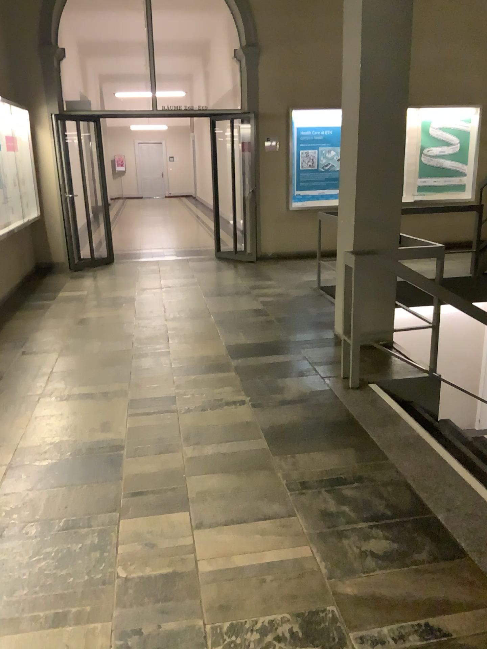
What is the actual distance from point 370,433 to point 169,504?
3.95ft

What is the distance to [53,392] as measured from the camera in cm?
365

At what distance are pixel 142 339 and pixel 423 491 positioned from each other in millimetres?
2822

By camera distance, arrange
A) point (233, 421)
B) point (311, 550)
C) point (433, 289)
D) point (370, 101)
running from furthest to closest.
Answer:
point (370, 101)
point (433, 289)
point (233, 421)
point (311, 550)

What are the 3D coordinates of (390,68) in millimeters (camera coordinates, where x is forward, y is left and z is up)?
(3877, -1063, 1786)

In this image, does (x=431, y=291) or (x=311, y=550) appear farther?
(x=431, y=291)

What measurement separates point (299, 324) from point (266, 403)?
1624mm

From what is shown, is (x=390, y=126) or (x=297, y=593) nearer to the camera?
(x=297, y=593)

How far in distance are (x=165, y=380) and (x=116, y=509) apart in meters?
1.45

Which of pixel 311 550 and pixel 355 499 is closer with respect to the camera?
pixel 311 550

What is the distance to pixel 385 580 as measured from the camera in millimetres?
1962

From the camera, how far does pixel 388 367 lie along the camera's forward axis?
13.0 feet

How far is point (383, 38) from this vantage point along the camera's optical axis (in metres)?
3.81

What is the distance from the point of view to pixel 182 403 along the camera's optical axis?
11.3 feet

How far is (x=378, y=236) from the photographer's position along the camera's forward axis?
4.11m

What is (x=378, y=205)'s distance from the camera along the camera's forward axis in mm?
4105

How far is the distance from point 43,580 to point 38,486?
654mm

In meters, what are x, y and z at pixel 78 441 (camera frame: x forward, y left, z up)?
(3.00, 0.91, -0.69)

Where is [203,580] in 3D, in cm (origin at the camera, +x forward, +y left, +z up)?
(198, 14, -96)

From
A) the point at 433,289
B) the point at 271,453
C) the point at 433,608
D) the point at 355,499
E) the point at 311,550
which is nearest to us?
the point at 433,608

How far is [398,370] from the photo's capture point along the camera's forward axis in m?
3.81

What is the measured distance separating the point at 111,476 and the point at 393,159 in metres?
2.99

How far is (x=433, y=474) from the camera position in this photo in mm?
2613
